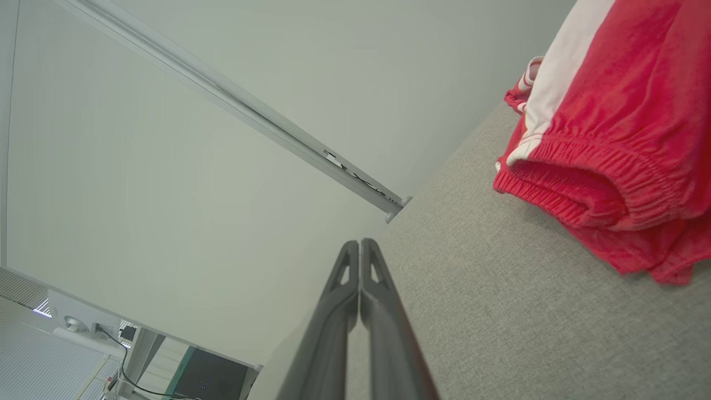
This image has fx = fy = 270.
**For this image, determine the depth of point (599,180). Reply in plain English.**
Somewhere near 0.143 m.

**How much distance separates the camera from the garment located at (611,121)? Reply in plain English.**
Estimated at 0.139 m.

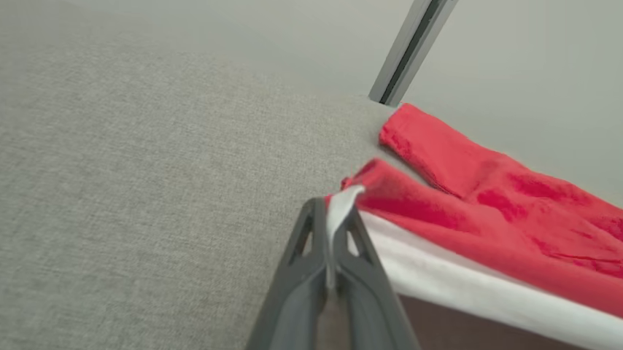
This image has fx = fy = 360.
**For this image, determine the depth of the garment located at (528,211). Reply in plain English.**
Somewhere near 0.257 m.

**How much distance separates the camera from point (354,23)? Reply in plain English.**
Estimated at 0.679 m.

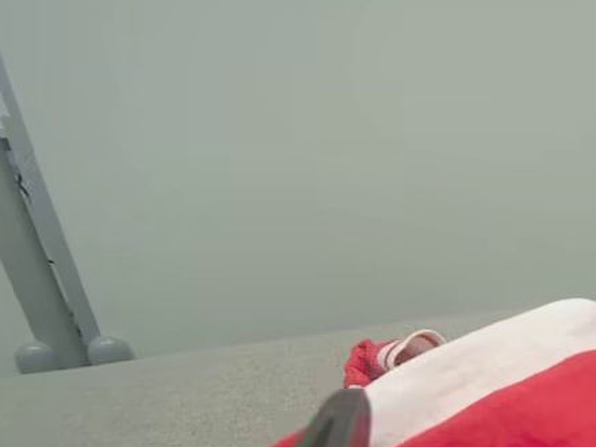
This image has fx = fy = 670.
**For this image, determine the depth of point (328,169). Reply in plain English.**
Somewhere near 0.713 m.

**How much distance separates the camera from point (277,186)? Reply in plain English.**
Estimated at 0.721 m.

